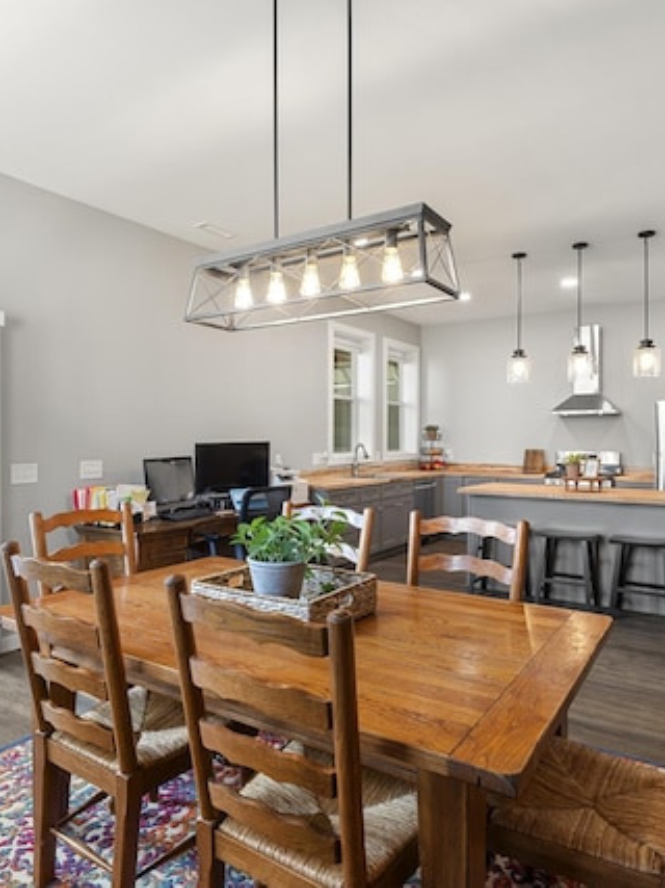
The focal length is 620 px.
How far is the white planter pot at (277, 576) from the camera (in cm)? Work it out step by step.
Opposite edges: (247, 567), (306, 571)
Physical size ~ 18.3 cm
Size in pixels = sqrt((306 - 247)**2 + (571 - 567)**2) = 59 px
Depth = focal length * physical size / size in pixels = 620 * 18.3 / 59 = 192.3 cm
